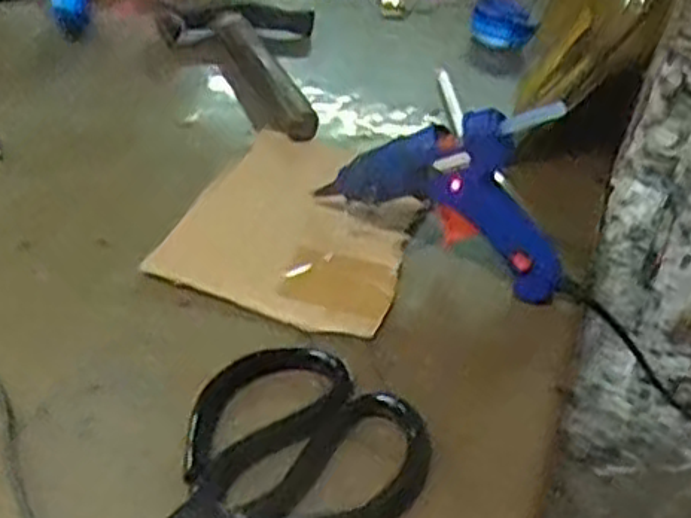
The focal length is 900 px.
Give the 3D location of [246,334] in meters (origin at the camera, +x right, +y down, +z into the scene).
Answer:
(-0.049, 0.037, 0.447)

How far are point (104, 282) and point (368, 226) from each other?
5.93 inches

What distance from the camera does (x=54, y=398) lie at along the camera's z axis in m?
0.405

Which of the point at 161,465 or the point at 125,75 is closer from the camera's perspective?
the point at 161,465

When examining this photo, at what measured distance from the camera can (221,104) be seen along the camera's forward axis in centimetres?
60.8

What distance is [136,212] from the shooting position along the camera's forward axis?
1.690ft

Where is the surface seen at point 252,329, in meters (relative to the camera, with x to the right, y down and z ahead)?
(-0.047, 0.035, 0.450)

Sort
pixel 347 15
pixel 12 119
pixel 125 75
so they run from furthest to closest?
1. pixel 347 15
2. pixel 125 75
3. pixel 12 119

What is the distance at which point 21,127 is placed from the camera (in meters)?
0.571

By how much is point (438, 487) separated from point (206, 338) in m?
0.134

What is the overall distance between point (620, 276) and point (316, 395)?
0.275m

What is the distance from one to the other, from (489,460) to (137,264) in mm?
209

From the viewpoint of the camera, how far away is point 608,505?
25.14 inches

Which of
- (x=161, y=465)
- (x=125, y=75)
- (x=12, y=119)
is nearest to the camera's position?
(x=161, y=465)

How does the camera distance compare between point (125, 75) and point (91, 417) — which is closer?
point (91, 417)

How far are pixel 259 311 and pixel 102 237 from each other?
0.106 meters

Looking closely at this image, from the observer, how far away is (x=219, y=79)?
2.045 ft

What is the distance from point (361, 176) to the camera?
0.498 meters

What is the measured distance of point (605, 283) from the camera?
1.970ft

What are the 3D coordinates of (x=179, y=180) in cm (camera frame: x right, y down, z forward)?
(-10.0, -4.7, 54.2)

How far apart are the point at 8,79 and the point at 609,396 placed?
1.515 feet

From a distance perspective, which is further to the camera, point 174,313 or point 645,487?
point 645,487

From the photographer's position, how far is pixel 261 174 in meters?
0.555
